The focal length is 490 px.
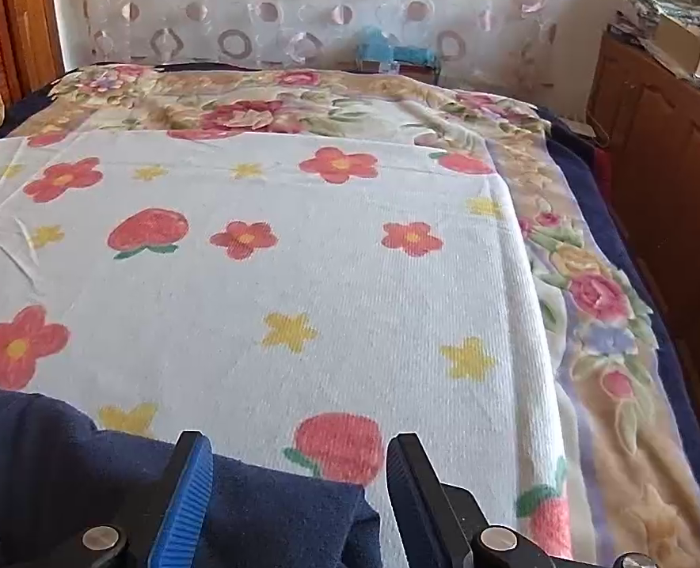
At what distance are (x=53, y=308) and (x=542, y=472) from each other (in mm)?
239

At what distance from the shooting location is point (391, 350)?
213mm

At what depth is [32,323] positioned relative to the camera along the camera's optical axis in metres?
0.209

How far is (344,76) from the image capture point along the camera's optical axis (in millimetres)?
1331

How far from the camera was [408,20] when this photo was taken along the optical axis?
5.839ft

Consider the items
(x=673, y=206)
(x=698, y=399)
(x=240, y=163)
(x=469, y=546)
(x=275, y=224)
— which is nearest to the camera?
(x=469, y=546)

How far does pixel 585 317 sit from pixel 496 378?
0.503 m

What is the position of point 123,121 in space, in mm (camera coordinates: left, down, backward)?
(524, -397, -1032)

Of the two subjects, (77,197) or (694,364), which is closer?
(77,197)

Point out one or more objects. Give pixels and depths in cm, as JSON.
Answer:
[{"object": "rose-patterned blanket", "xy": [595, 301], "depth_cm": 66.0}]

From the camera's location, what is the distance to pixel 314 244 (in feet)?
0.882

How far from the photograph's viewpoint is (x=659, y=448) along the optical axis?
462 mm

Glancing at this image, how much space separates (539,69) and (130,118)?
1593 mm

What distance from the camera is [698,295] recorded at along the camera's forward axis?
108.7cm

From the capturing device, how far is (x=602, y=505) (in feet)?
1.354

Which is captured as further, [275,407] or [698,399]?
[698,399]

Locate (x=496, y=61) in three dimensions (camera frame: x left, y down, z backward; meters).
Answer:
(-0.612, -0.915, -1.810)

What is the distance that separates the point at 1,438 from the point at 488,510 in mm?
173
